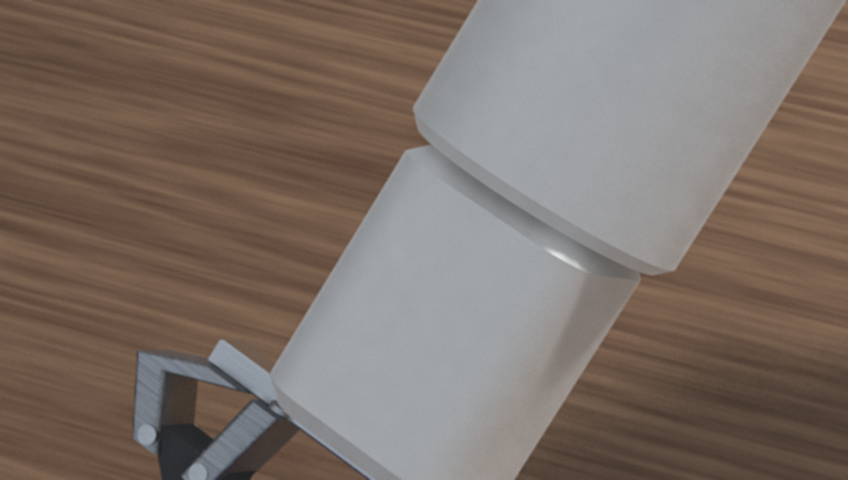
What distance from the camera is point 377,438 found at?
0.45m

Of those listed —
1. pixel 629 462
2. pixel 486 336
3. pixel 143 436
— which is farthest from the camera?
pixel 629 462

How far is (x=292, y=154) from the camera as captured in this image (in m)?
0.74

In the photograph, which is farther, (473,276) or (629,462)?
(629,462)

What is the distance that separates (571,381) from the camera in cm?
48.1

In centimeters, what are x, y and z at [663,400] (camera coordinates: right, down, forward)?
(7.1, 4.8, 66.4)

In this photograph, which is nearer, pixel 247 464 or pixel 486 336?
pixel 486 336

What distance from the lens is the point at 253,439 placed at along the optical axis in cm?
48.0

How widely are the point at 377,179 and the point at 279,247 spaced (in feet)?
0.14

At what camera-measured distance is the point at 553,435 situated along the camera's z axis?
656 mm

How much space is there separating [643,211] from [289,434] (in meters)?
0.10

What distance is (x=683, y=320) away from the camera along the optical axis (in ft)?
2.25

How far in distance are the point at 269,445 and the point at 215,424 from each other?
17.3 cm

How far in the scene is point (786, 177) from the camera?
0.73m

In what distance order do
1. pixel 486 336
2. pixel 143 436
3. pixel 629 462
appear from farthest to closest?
pixel 629 462 → pixel 143 436 → pixel 486 336

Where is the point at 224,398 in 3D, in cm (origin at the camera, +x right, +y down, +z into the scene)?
(-6.0, 4.7, 66.7)

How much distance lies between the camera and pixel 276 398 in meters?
0.47

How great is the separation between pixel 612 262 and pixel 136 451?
23.4 cm

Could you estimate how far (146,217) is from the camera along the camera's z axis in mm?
720

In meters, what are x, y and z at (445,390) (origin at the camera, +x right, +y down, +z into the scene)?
(0.004, 0.030, 0.446)

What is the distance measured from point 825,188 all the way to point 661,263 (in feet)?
0.93
